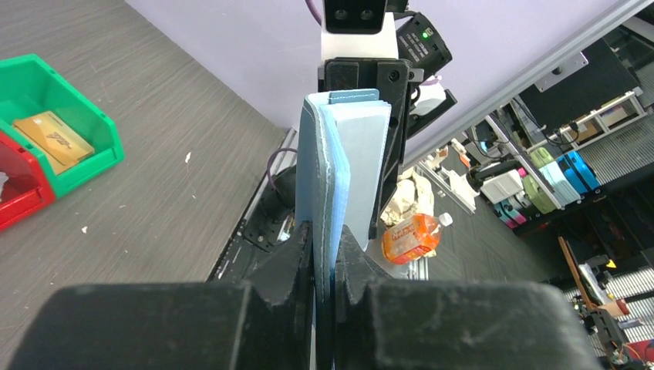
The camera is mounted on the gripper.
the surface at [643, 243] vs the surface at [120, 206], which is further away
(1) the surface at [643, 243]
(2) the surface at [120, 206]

(1) the surface at [643, 243]

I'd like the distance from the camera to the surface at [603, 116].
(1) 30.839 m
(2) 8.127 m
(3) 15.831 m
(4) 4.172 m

(4) 4.172 m

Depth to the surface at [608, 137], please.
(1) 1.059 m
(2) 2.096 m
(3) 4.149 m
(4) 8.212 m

(3) 4.149 m

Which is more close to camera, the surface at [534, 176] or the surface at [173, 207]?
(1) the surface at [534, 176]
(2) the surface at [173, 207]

(2) the surface at [173, 207]

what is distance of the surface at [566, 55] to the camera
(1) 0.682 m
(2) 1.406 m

(1) 0.682 m

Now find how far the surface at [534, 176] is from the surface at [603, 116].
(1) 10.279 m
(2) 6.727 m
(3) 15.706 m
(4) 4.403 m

(4) 4.403 m

